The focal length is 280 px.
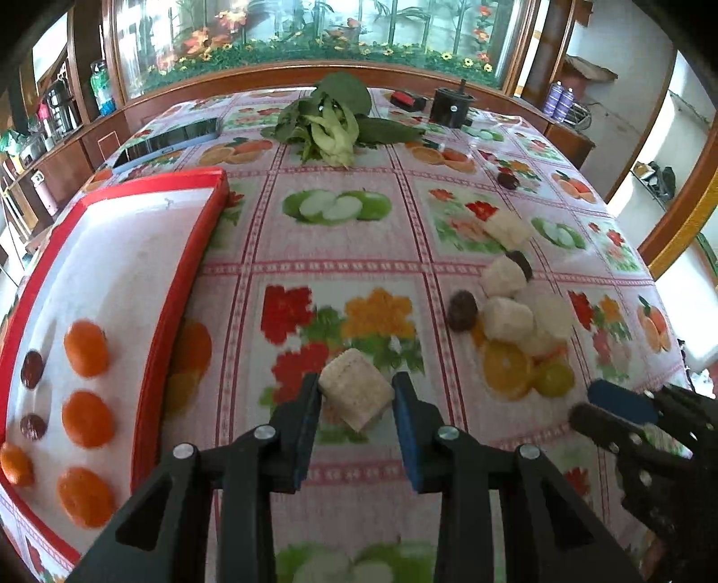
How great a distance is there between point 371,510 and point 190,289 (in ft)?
0.54

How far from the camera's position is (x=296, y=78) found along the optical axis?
0.78m

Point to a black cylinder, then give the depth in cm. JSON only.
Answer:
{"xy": [452, 105], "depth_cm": 31.8}

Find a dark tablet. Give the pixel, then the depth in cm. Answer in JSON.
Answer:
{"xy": [174, 136], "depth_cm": 26.5}

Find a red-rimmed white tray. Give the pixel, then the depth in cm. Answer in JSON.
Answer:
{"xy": [178, 288], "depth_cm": 12.9}

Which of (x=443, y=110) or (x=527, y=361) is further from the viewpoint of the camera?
(x=443, y=110)

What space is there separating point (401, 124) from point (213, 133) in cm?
24.5

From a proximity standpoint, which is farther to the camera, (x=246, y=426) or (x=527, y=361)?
(x=527, y=361)

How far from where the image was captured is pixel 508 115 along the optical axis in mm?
926

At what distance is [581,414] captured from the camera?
10.6 cm

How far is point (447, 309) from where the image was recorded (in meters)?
0.17

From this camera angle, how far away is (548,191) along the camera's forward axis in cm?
27.8

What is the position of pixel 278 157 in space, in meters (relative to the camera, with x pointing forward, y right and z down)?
(0.245, -0.079, -0.155)

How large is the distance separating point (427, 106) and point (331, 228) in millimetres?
386

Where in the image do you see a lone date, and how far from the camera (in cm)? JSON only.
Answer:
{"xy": [507, 180], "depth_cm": 25.2}

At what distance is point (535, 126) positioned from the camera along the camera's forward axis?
35.14 inches

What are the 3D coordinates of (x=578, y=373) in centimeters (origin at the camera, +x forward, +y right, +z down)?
(14.9, 16.4, 4.7)

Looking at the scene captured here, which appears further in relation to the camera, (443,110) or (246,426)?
(443,110)

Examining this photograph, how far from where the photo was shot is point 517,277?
162 mm

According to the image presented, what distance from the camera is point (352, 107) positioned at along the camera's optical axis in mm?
272

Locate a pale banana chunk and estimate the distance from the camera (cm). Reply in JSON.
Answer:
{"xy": [354, 385], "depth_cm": 10.3}

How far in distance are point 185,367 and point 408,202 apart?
205 mm
